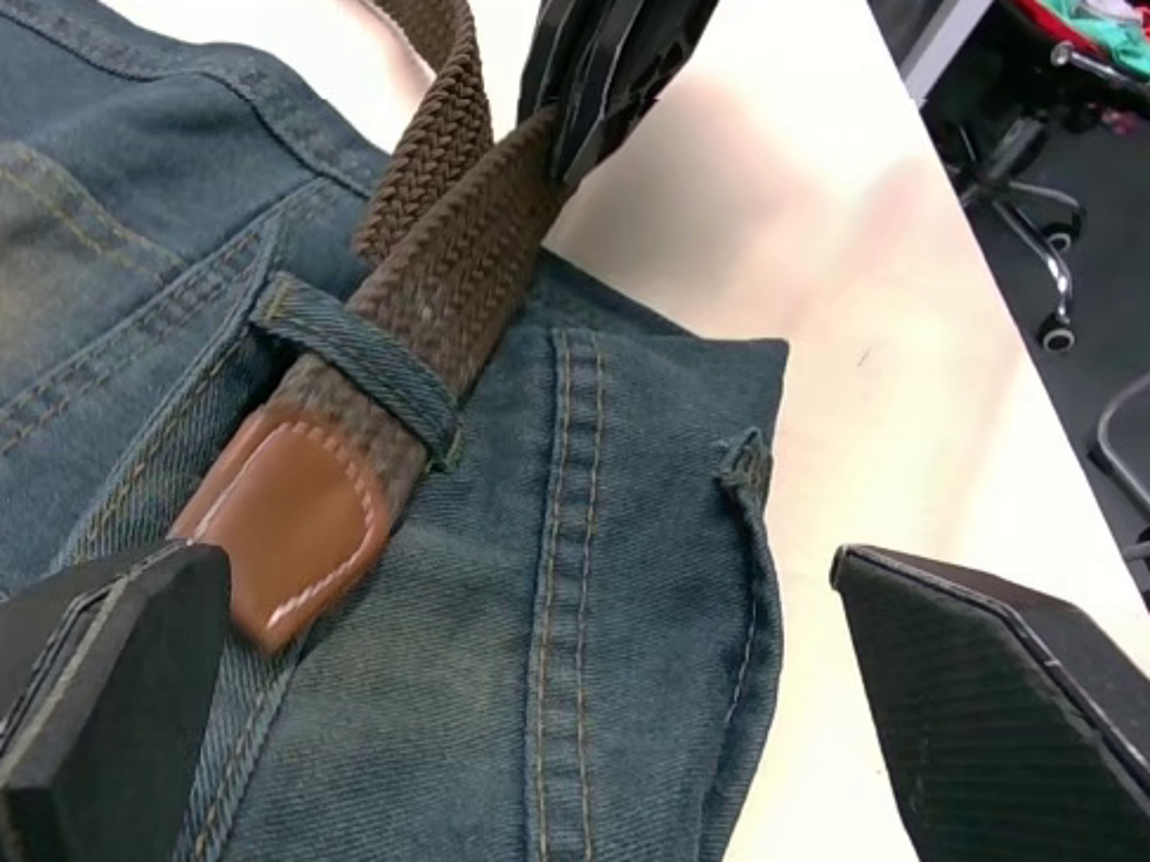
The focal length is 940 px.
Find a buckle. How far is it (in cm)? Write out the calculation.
Position in the image: (617, 29)
Edges: (538, 21), (665, 85)
Span in pixels = √((665 - 538)² + (85 - 21)²) = 142 px
Actual span ≈ 3.0 cm
Depth = focal length × actual span / span in pixels = 940 × 3.0 / 142 = 19.9 cm
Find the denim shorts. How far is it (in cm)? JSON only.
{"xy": [20, 206], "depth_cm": 19.6}
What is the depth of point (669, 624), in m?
0.18
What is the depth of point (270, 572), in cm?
14.8
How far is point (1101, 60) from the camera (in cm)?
110.9
